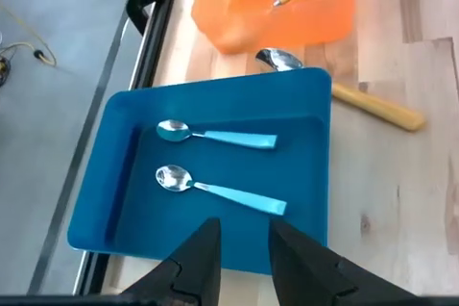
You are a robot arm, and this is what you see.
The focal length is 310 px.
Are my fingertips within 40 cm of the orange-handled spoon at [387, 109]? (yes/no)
yes
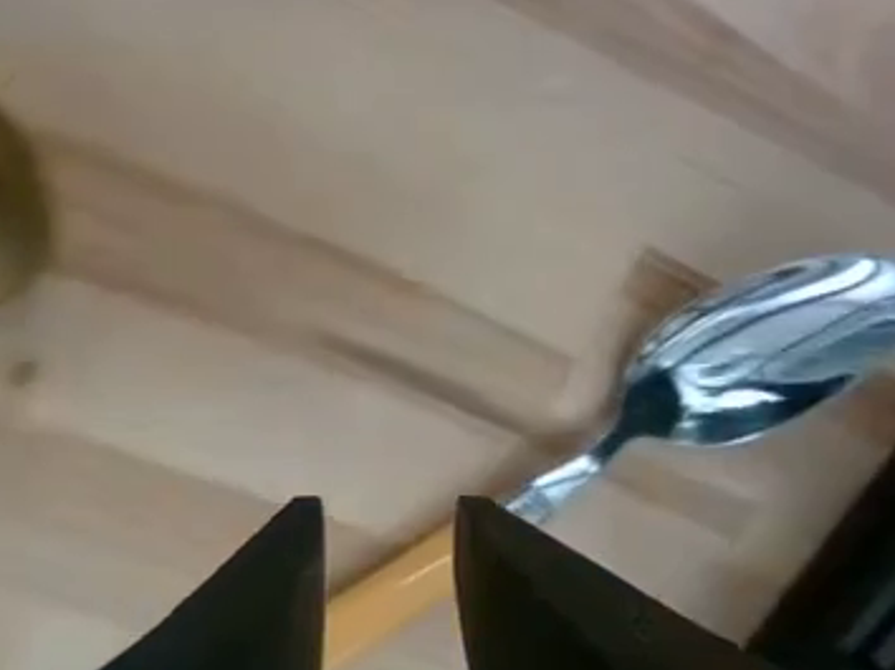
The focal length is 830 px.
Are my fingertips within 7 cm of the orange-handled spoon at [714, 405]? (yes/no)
no
